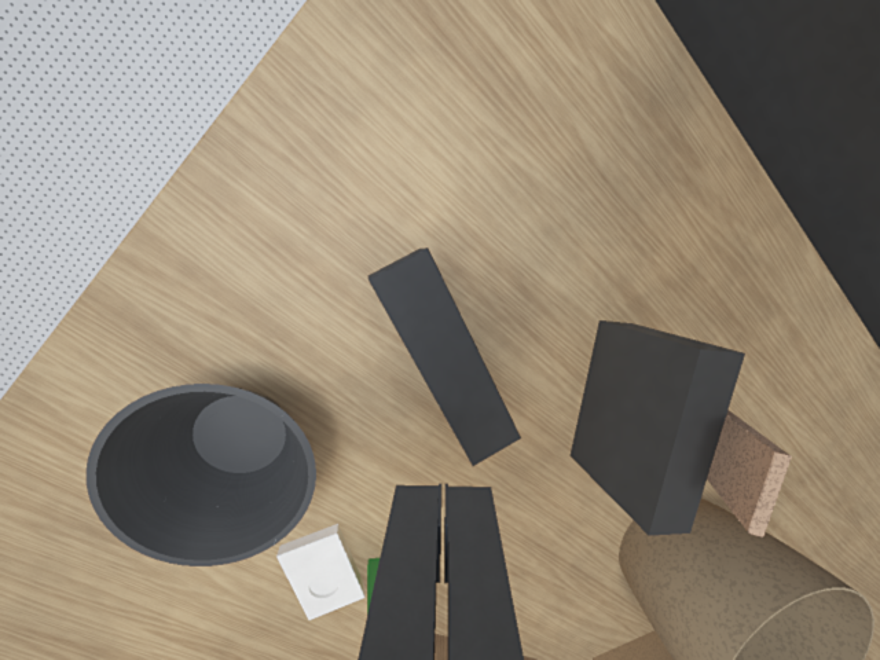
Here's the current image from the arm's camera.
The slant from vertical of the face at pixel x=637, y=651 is 0°.
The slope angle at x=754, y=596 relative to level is 89°.
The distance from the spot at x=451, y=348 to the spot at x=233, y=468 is 6.9 in.
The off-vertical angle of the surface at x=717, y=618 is 2°.
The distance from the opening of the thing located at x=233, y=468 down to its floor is 1.9 in.
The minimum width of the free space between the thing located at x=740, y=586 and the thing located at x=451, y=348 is 6.9 in.
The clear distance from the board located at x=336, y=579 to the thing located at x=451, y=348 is 4.5 in.
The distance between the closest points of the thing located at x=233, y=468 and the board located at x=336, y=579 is 2.2 in.
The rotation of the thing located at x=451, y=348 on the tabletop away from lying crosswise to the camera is 63°.
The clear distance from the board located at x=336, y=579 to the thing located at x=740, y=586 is 9.3 in.
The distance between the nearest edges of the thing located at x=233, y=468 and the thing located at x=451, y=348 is 2.9 in.
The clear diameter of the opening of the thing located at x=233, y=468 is 4.1 in.
